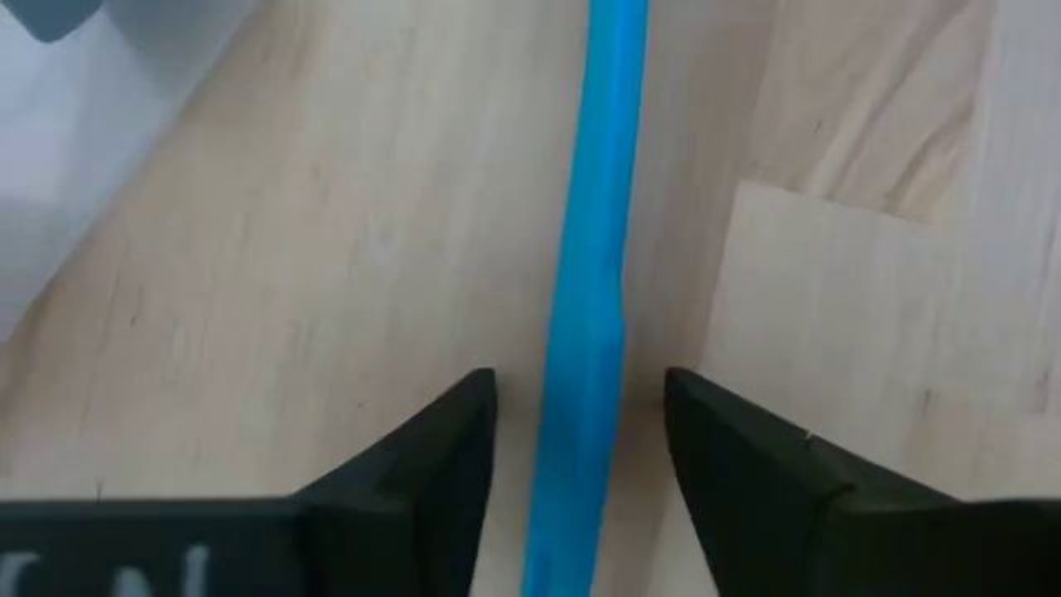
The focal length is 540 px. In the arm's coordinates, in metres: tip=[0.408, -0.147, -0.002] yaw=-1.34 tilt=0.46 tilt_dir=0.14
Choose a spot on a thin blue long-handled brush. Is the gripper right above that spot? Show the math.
Thin blue long-handled brush: pixel (591, 284)
Where the gripper would land: (584, 397)
Offset right in the image ≈ 0.000 m
Offset up in the image ≈ 0.022 m
Image right, in the arm's axes = (cos(yaw), sin(yaw)) = (cos(-1.34), sin(-1.34)) = (0.229, -0.973)
Image up, in the arm's axes = (-sin(yaw), cos(yaw)) = (0.973, 0.229)
Move = offset right * image right + offset up * image up = 0.000 * (0.229, -0.973) + 0.022 * (0.973, 0.229) = (0.021, 0.005) m
New position = tip + move = (0.408, -0.147) + (0.021, 0.005) = (0.429, -0.142) m
Distance to move = sqrt(0.021^2 + 0.005^2) = 0.022 m
Lined up (within 0.02 m)? 0.022 >= 0.02, so no
